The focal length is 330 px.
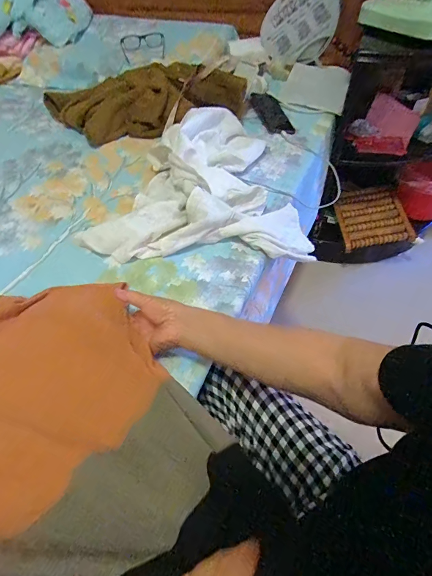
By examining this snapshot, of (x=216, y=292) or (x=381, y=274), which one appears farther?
(x=381, y=274)

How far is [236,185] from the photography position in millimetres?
658

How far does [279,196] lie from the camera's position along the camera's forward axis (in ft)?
2.289

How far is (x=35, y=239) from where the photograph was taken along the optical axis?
0.637 m

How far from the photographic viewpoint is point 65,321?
0.490 metres

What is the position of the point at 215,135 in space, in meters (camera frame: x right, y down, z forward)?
(0.000, -0.335, 0.730)

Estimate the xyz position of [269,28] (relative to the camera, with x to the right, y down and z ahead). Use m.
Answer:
(0.162, -0.783, 1.004)

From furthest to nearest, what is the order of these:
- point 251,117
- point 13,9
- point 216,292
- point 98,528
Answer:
point 13,9 > point 251,117 > point 216,292 > point 98,528

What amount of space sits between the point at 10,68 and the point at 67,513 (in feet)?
4.097

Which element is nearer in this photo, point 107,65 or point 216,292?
point 216,292

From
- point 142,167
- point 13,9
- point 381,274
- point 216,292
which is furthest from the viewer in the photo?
point 381,274

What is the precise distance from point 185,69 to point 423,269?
114.2cm

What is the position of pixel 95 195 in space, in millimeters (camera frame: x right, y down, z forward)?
(-260, -199, 717)

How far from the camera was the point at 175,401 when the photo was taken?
1.152ft

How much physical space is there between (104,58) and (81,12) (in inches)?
11.20

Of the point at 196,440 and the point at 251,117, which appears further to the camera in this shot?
the point at 251,117

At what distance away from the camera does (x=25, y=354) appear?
468 mm

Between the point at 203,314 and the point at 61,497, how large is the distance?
0.247 m

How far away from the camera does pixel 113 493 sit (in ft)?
1.044

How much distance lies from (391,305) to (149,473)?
1.400m

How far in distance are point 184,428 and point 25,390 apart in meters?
0.246

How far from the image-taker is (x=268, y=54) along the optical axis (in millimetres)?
1034

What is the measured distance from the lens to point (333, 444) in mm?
471
